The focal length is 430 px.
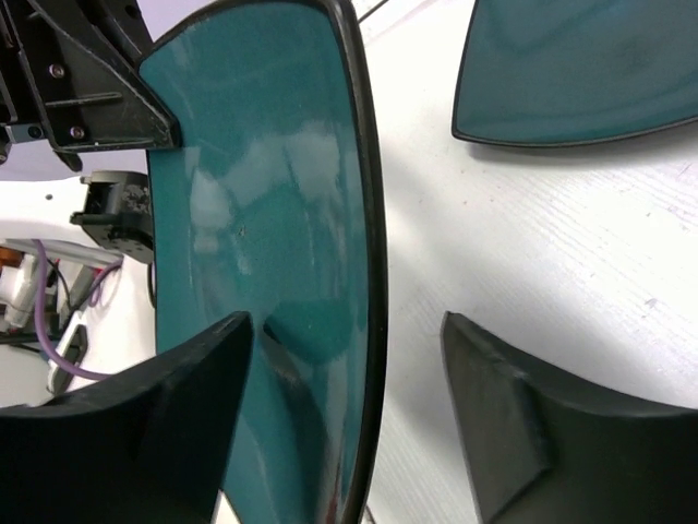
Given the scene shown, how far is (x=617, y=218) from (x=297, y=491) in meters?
0.211

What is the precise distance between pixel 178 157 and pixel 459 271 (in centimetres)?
18.8

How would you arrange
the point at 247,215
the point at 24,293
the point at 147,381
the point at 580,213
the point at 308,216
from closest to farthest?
the point at 147,381 < the point at 308,216 < the point at 247,215 < the point at 580,213 < the point at 24,293

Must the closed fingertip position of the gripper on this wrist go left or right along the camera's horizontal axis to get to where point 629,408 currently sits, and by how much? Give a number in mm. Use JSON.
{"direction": "right", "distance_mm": 44}

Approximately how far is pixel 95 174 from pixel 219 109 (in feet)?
1.237

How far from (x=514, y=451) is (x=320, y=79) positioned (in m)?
0.085

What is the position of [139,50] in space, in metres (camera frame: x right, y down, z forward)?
(-0.100, -0.102, 0.207)

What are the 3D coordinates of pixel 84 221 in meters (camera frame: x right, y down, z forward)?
(-0.260, -0.039, 0.424)

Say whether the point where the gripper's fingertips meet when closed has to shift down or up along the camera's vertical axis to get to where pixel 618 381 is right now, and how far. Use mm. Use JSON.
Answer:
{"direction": "down", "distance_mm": 39}

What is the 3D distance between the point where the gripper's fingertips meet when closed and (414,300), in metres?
0.168

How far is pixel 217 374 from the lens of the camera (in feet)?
0.369

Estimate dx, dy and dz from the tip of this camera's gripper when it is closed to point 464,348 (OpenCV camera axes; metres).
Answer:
(0.034, 0.004, -0.027)

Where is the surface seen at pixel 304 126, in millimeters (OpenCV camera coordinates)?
(-9, -31, 98)

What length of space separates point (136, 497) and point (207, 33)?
126 millimetres

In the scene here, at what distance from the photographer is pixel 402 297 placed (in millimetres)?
317

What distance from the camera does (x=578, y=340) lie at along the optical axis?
0.227 meters

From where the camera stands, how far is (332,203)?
3.69 inches

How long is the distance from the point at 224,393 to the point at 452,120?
249 millimetres

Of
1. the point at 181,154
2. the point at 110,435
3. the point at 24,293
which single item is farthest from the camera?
the point at 24,293

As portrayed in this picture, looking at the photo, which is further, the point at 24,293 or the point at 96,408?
the point at 24,293

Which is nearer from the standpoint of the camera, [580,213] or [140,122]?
[140,122]

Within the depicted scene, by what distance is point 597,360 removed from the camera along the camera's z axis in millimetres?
218

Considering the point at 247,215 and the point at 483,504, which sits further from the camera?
the point at 247,215

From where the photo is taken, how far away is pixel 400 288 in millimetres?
321

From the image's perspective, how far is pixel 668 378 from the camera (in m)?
0.196

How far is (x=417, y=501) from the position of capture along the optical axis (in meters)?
0.266

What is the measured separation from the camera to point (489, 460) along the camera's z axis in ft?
0.329
